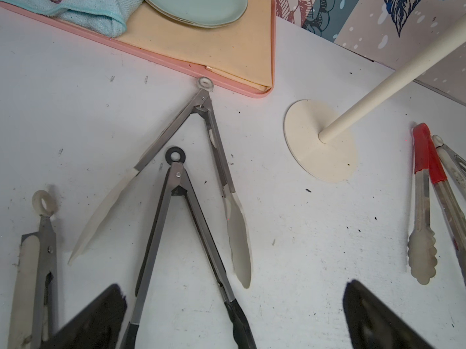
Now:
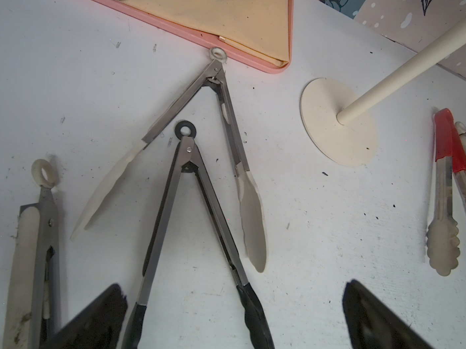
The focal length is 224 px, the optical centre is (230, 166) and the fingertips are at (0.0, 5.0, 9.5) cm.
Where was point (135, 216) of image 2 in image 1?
[128, 239]
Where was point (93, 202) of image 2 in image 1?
[89, 229]
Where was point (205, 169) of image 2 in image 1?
[194, 192]
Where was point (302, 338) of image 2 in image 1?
out of view
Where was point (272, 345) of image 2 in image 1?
out of view
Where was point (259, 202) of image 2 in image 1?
[244, 222]
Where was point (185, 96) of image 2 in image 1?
[175, 124]
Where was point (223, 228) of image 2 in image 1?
[211, 247]
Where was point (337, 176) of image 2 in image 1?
[320, 192]
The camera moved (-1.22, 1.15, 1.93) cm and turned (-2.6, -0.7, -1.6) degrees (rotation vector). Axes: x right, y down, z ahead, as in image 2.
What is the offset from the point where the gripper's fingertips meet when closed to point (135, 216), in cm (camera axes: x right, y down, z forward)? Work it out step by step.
Match in image 1: (128, 239)
Lens distortion: small
Without the rotation = (128, 239) rotated by (2.6, 0.7, 1.6) degrees = (131, 225)
Shift in y = 225 - 216 = 9 px, too small to triangulate
Depth by eye ≈ 20.5 cm
Right of the camera ≈ -8.7 cm
Down from the camera ≈ 4.3 cm
Offset = (right, down, depth) - fingertips = (-8.7, 4.3, 20.5) - (0.0, 5.0, 9.5) = (-8.7, -0.7, 11.0) cm
Is that point where the fingertips would close? no
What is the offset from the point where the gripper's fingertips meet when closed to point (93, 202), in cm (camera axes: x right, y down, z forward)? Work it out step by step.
Match in image 1: (89, 229)
Lens distortion: small, but non-square pixels can throw off triangulation
Depth by eye ≈ 17.9 cm
Right of the camera ≈ -10.9 cm
Down from the camera ≈ 2.7 cm
Offset = (right, down, depth) - fingertips = (-10.9, 2.7, 17.9) - (0.0, 5.0, 9.5) = (-10.9, -2.3, 8.4) cm
Is that point where the fingertips would close? no
